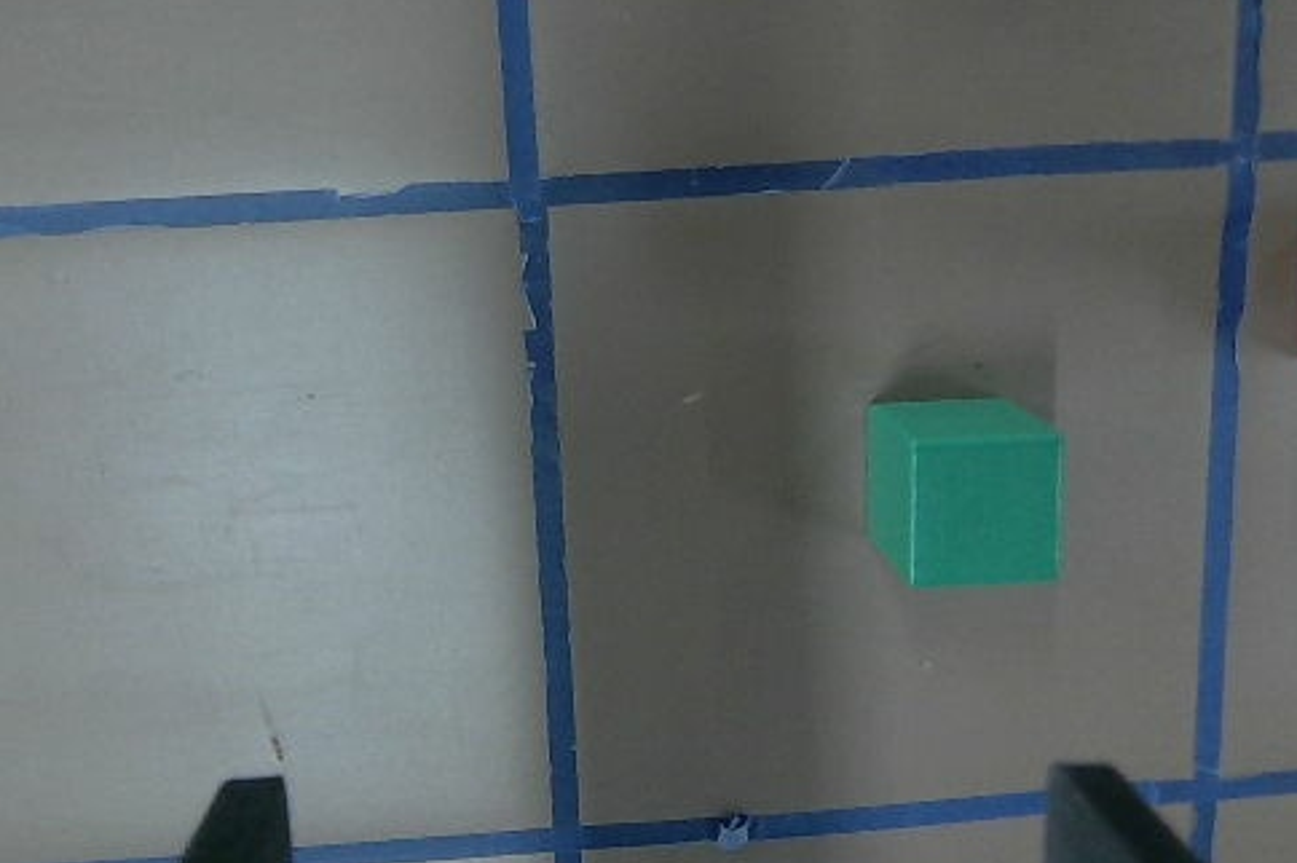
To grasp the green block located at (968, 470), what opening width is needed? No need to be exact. 63 millimeters
